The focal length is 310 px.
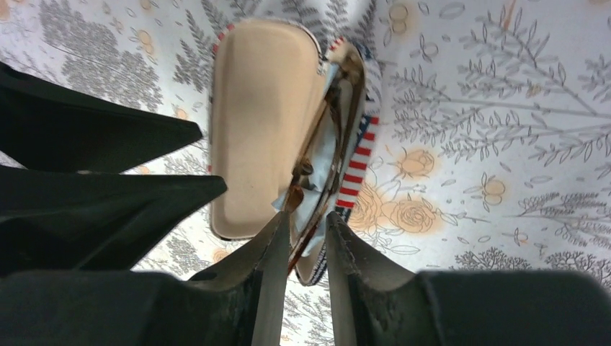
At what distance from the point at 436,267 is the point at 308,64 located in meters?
0.162

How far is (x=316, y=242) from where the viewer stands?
6.96 inches

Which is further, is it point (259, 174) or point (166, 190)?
point (259, 174)

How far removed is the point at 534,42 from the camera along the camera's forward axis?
13.7 centimetres

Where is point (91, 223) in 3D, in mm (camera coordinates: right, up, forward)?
(-86, -18, 122)

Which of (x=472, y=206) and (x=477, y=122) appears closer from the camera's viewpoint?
(x=477, y=122)

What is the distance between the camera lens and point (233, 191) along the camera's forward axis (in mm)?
211

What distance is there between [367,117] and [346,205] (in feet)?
0.164

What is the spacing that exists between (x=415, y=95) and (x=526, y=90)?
51 millimetres

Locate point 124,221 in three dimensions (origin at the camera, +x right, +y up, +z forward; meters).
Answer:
(-0.077, -0.019, 0.129)

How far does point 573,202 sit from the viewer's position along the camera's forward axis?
16.3 cm

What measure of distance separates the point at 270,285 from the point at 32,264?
95 mm

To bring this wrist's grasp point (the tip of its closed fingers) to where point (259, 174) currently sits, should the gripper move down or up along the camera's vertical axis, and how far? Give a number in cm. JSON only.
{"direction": "up", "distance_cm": 2.0}

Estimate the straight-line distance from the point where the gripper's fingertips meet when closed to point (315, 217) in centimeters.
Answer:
2.0

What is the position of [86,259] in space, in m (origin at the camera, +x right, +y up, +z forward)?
(-0.089, -0.033, 0.123)

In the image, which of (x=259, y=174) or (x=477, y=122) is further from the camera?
(x=259, y=174)

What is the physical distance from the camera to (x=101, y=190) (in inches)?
4.43

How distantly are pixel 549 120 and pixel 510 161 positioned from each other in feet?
0.087

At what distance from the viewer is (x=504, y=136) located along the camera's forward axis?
0.161 m

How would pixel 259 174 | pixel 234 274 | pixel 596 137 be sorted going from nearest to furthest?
1. pixel 234 274
2. pixel 596 137
3. pixel 259 174

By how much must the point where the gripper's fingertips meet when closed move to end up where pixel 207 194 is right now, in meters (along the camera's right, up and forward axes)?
(-0.049, 0.010, 0.002)

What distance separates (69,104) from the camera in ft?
0.426

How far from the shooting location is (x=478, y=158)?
6.76 inches

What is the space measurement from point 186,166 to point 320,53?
168 millimetres

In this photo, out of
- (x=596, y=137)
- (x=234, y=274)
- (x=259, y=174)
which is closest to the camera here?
(x=234, y=274)

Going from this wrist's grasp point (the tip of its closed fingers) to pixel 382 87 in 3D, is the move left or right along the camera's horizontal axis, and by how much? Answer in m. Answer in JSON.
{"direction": "right", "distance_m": 0.043}

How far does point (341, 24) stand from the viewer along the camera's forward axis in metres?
0.167
